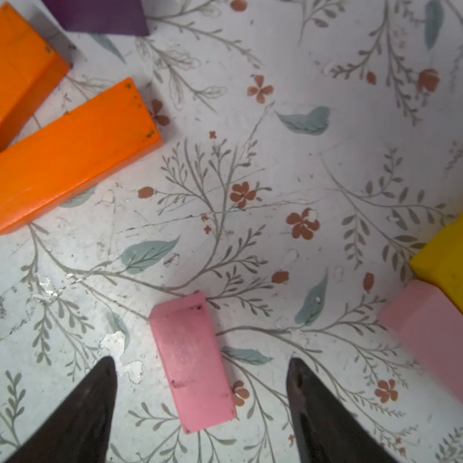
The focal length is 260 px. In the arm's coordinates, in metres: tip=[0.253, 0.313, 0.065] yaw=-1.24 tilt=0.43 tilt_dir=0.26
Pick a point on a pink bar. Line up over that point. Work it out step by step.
Pink bar: pixel (193, 360)
Going straight down, the gripper lands at: (201, 335)
Gap right in the picture ≈ -0.004 m
Gap up in the picture ≈ -0.012 m
Picture right, in the arm's axes = (cos(yaw), sin(yaw)) = (cos(-1.24), sin(-1.24)) = (0.325, -0.946)
Picture up, in the arm's axes = (-sin(yaw), cos(yaw)) = (0.946, 0.325)
Move = gap right × picture right + gap up × picture up = -0.004 × (0.325, -0.946) + (-0.012) × (0.946, 0.325) = (-0.013, 0.000) m
Goal = tip + move = (0.253, 0.313) + (-0.013, 0.000) = (0.240, 0.313) m
Length of the move = √((-0.013)² + 0.000²) = 0.013 m
Lined up before the move (within 0.02 m)? 0.013 < 0.02, so yes
